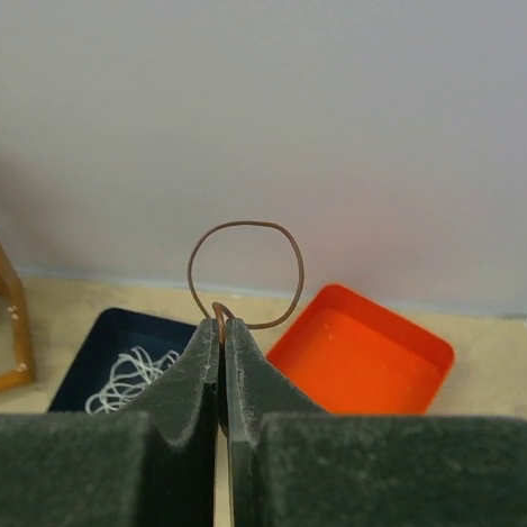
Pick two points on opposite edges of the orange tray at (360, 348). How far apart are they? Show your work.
Actual size ≈ 19.6 cm
Edge pixels: (292, 322), (432, 400)
Size in pixels = √((432 - 292)² + (400 - 322)²) = 160 px
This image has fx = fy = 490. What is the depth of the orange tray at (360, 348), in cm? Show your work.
Distance from the camera = focal length × actual size / size in pixels = 490 × 19.6 / 160 = 60.0 cm
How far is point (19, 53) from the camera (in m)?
0.471
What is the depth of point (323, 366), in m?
0.636
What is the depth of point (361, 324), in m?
0.673
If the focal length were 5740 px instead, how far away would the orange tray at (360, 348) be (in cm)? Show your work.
Distance from the camera = focal length × actual size / size in pixels = 5740 × 19.6 / 160 = 703.2 cm
